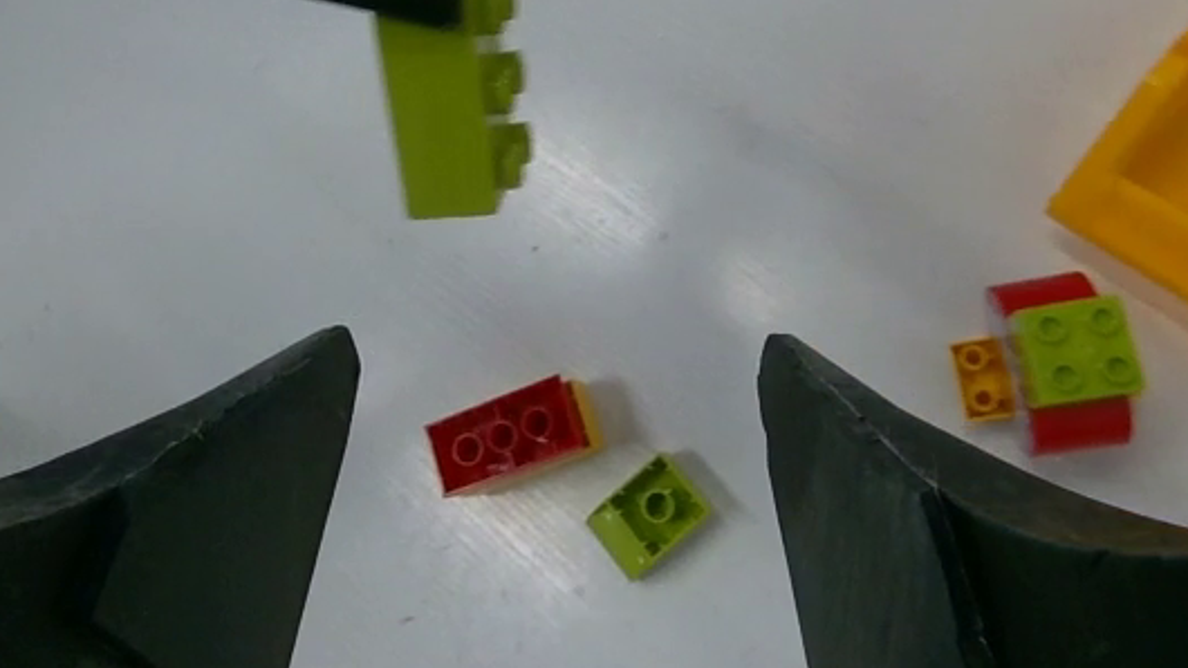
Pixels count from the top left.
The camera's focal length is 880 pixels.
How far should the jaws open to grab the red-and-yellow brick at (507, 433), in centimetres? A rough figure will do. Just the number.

3

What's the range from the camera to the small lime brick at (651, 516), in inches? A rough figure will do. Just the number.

14

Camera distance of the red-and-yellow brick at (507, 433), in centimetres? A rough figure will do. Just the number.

37

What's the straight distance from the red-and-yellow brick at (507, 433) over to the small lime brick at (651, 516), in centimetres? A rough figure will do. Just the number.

7

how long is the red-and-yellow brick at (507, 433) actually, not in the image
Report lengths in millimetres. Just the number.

66

